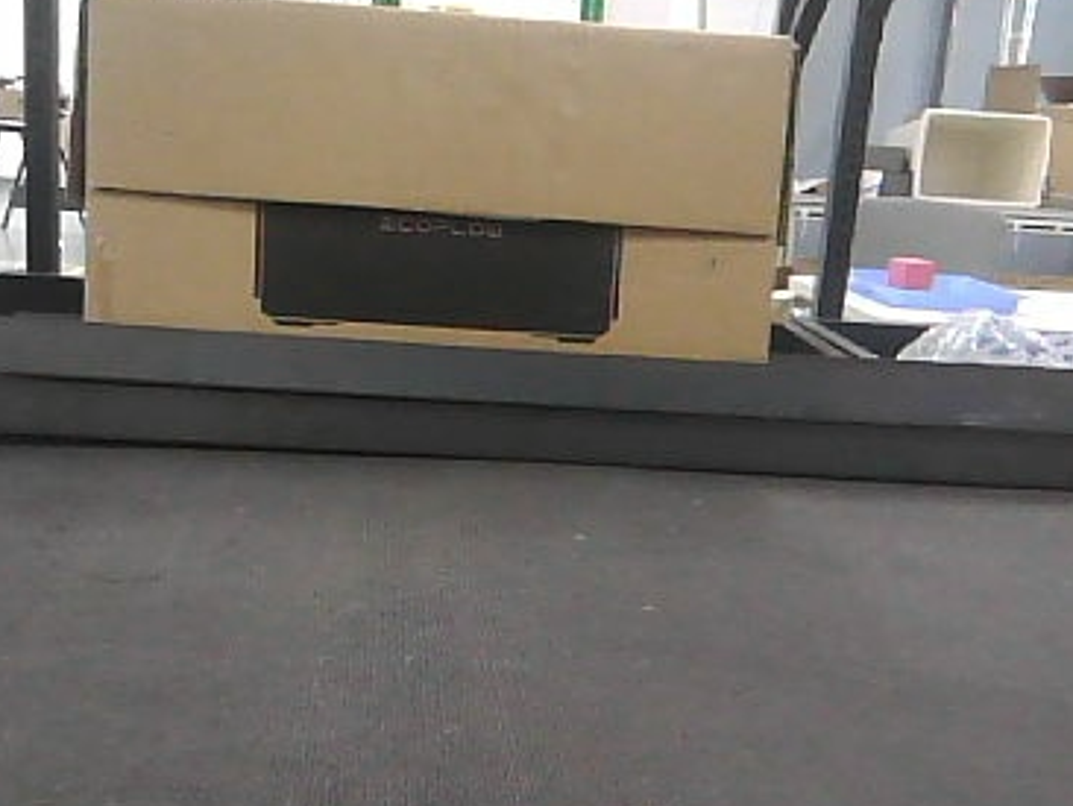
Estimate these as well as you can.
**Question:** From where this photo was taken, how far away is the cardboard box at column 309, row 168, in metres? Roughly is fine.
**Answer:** 0.93

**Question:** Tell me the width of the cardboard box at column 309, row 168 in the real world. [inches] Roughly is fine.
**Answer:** 8

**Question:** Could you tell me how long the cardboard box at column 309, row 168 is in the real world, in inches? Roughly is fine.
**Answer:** 18

